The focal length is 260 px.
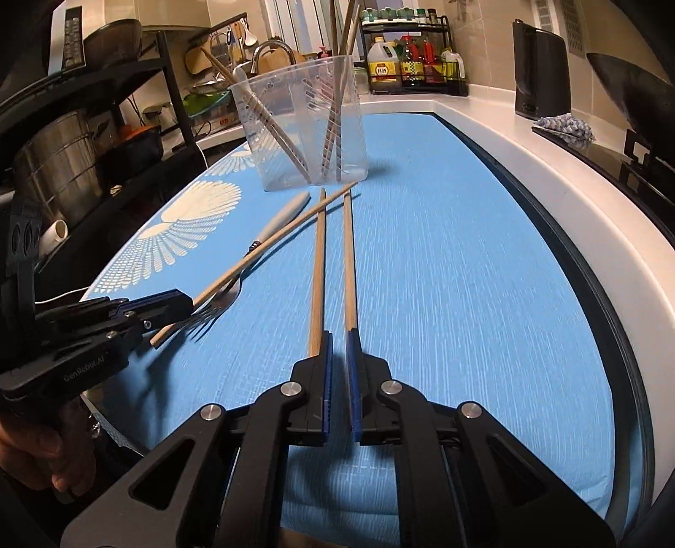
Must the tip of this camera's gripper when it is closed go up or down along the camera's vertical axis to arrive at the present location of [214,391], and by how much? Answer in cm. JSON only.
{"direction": "down", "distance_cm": 2.8}

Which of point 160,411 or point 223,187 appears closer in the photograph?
point 160,411

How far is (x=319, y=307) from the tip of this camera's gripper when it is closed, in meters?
0.034

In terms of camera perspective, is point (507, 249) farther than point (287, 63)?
No

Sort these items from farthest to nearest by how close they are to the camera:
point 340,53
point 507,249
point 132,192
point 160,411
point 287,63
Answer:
point 287,63 → point 132,192 → point 340,53 → point 507,249 → point 160,411

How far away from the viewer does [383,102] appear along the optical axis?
616mm

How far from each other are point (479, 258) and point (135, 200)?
837mm

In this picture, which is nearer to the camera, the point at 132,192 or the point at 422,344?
the point at 422,344

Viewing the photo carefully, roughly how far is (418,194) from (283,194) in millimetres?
163

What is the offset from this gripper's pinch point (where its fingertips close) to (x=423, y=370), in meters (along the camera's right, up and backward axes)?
(0.042, -0.011, 0.012)

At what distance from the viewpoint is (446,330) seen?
0.132 meters

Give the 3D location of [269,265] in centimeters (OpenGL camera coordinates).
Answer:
(-5.3, 0.8, -19.7)

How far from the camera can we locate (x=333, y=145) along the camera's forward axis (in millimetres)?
273

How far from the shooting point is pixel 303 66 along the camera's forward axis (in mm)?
209

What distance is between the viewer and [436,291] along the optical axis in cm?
15.3

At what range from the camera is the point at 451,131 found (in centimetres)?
44.3

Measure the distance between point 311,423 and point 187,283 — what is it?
190 mm

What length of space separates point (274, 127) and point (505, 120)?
0.405 m

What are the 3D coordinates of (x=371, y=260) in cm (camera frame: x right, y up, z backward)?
(2.4, 1.1, -18.5)

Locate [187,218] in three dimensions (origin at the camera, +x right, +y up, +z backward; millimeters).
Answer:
(-208, 79, -311)

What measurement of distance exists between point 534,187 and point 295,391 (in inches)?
10.41

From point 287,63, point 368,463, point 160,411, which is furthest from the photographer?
point 287,63

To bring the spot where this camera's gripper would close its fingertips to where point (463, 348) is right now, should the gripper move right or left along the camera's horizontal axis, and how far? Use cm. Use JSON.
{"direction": "right", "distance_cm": 6.5}

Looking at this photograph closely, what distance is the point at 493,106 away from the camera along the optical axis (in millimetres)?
515

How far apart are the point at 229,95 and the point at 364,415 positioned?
145.6 centimetres

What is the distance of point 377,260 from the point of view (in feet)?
0.601

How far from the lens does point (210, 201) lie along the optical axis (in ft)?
1.128
